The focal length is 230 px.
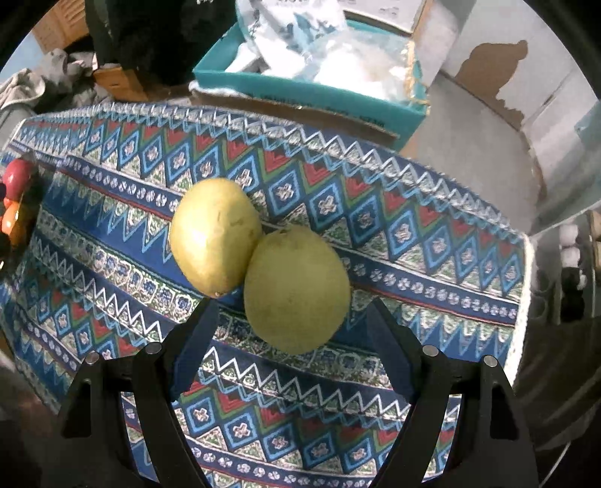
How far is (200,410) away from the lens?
0.147m

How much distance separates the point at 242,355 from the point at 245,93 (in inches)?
13.14

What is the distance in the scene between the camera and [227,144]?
0.186m

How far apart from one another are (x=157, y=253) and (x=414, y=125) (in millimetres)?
352

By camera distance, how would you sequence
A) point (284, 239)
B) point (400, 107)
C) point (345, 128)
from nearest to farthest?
point (284, 239), point (400, 107), point (345, 128)

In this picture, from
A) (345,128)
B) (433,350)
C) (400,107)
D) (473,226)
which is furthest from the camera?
(345,128)

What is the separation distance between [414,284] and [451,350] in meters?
0.078

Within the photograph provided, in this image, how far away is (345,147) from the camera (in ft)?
0.609

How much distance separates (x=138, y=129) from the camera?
0.192 m

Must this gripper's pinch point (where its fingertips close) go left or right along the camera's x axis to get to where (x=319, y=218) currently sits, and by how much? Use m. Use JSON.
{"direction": "right", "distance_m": 0.022}

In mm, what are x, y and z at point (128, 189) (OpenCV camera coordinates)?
(-165, -55, 190)

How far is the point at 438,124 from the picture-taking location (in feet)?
2.348

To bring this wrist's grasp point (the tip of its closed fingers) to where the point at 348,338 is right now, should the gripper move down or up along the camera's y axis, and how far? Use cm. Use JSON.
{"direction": "down", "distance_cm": 3.9}

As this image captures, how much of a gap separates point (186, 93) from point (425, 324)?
2.630 feet

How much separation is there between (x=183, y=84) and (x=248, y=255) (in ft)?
2.441

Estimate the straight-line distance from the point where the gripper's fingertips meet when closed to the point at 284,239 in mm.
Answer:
39

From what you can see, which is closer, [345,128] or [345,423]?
[345,423]

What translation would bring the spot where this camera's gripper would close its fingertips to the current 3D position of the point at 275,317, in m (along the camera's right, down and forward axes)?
(-0.010, 0.004, -0.008)

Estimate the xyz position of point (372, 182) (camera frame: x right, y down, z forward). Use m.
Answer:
(0.069, -0.052, 0.184)

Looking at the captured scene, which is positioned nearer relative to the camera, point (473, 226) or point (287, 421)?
point (287, 421)

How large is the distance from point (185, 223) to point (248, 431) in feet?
0.567

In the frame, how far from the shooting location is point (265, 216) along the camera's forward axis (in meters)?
0.189

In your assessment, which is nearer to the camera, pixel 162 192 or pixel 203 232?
pixel 203 232

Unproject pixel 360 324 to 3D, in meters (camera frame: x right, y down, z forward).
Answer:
(0.056, 0.065, 0.173)

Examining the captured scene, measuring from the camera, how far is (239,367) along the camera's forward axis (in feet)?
0.536

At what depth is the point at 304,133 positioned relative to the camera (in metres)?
0.188

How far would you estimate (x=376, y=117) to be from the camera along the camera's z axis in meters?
0.274
